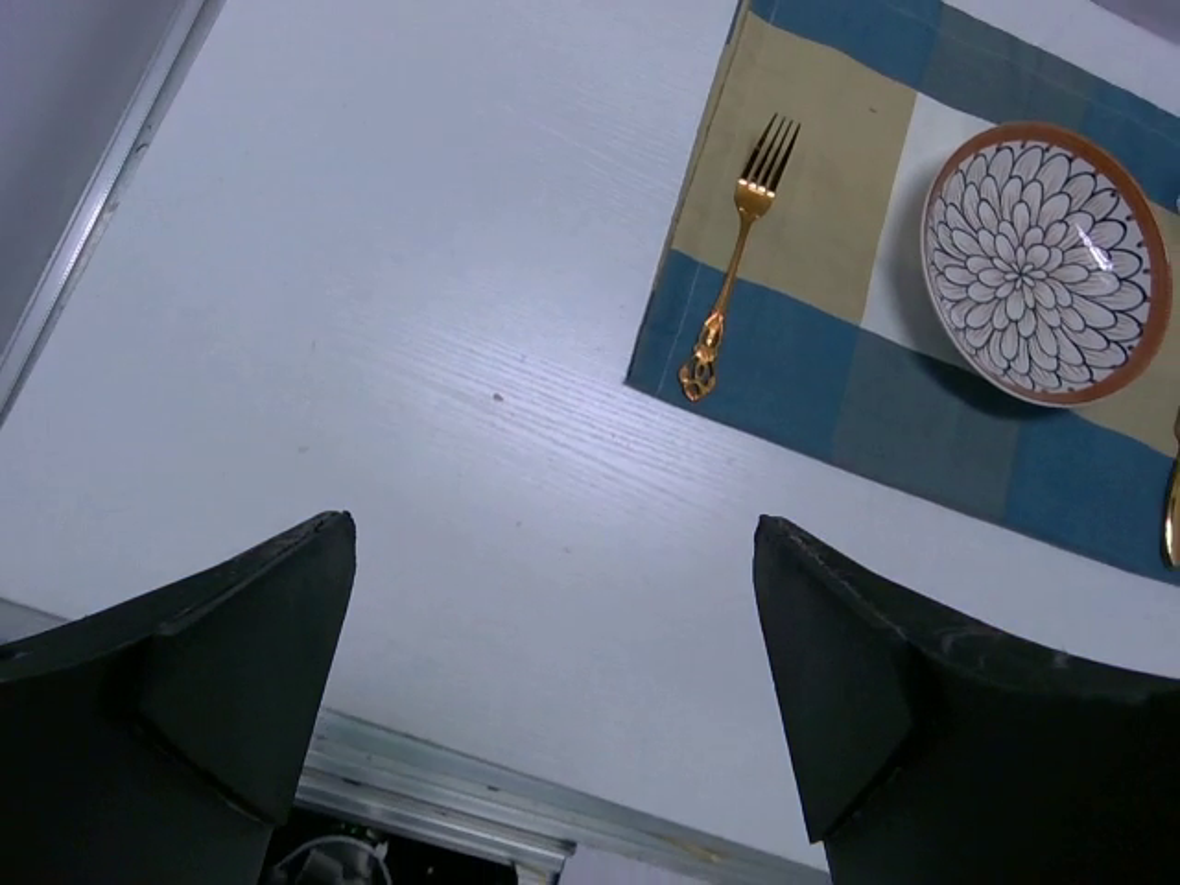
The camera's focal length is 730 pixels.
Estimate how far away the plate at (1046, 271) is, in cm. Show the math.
Physical size ≈ 20.6 cm
Edges: (991, 129), (1098, 398)
Size in pixels = √((1098 - 991)² + (398 - 129)²) = 289 px
Depth = focal length × physical size / size in pixels = 730 × 20.6 / 289 = 52.0 cm
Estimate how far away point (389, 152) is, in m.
0.460
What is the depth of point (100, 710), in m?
0.072
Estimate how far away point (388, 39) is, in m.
0.467
